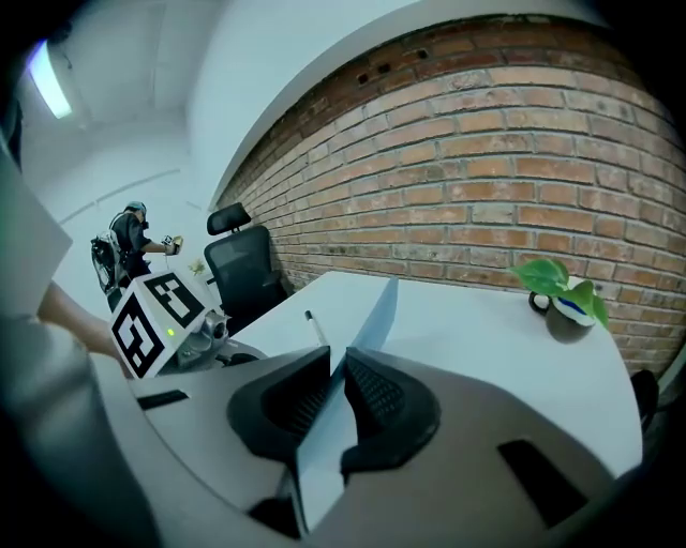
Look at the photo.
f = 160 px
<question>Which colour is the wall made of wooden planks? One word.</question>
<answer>Brick</answer>
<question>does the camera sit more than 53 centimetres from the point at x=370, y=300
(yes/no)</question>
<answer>no</answer>
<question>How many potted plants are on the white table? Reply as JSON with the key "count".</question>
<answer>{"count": 1}</answer>
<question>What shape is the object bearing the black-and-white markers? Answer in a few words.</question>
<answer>Like a cube</answer>
